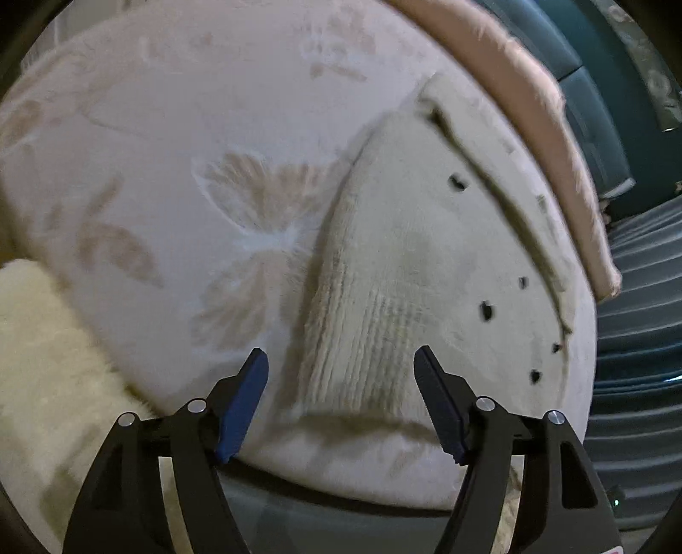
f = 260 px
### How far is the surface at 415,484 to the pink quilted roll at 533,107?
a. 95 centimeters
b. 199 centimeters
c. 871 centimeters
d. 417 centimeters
a

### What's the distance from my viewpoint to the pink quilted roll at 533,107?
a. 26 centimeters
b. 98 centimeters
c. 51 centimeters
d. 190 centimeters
c

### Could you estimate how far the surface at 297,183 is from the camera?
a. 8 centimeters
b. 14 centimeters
b

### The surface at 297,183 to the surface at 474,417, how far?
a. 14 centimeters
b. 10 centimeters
a

